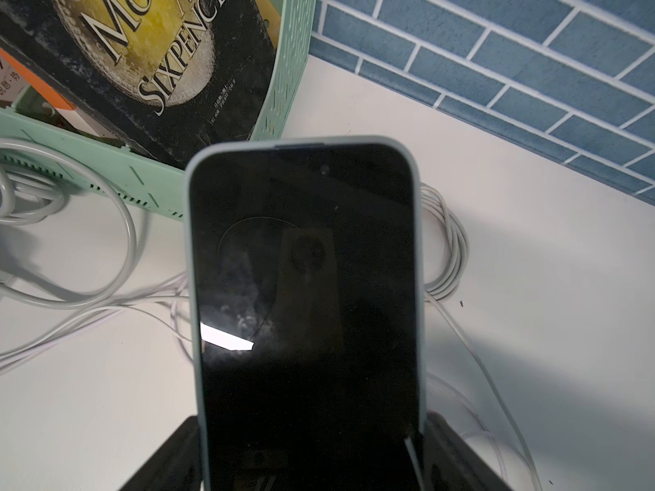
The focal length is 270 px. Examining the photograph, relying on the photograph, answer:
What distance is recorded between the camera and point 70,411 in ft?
0.676

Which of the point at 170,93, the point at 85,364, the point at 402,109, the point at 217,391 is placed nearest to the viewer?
the point at 217,391

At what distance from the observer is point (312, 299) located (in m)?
0.080

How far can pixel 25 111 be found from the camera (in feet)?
0.621

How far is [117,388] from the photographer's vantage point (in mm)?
217

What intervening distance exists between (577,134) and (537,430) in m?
0.363

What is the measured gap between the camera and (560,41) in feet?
1.031

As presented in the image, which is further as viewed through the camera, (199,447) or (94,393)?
(94,393)

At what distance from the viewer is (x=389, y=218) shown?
0.267 ft

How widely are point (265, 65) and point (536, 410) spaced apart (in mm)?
425

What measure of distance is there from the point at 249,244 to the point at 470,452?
0.079 meters

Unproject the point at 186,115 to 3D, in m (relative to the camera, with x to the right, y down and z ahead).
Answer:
(-0.108, -0.093, 0.209)

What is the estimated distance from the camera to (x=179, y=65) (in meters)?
0.195

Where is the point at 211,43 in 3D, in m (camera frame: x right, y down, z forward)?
(-0.089, -0.144, 0.210)

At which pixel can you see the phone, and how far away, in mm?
(307, 275), 80 mm

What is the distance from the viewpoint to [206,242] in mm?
78

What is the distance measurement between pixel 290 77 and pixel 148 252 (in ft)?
0.729

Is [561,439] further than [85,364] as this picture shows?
Yes
